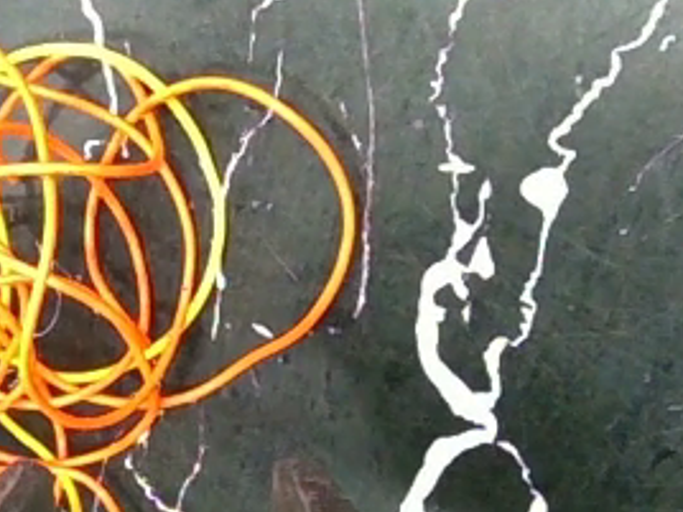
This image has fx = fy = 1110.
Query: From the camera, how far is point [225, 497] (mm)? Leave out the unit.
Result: 214
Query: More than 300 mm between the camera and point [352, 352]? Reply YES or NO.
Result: NO.
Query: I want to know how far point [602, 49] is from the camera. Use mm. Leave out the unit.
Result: 177
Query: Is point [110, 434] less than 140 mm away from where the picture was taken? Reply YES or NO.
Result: NO.
